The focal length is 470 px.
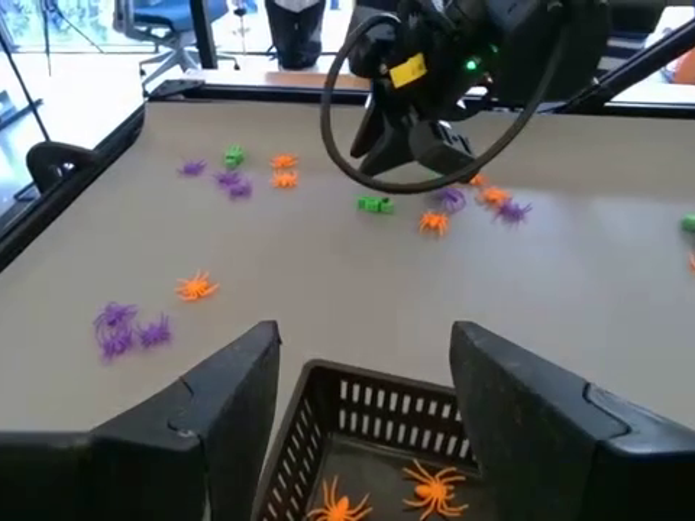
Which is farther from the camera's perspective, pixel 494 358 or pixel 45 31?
pixel 45 31

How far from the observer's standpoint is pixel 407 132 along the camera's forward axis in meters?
0.386

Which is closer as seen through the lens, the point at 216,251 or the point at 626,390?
the point at 626,390

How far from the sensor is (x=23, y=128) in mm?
2487

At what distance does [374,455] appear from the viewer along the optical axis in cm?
27.6

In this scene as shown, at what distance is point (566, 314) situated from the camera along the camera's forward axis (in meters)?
0.367

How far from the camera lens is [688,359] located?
0.338 m

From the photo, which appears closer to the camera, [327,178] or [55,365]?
[55,365]

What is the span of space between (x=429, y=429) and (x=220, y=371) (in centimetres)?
21.3

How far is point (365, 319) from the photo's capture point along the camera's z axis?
361 mm

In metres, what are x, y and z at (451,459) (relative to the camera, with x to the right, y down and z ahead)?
(0.058, 0.114, 0.271)

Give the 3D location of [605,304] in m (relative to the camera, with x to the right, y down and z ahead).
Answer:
(0.197, 0.034, 0.376)

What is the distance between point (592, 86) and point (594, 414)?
0.613 m

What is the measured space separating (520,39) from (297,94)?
0.374m

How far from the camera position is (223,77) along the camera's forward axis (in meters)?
0.665

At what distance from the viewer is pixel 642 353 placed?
34.1cm

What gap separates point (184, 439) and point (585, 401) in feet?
0.182

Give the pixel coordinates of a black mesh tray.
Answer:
[384,420]
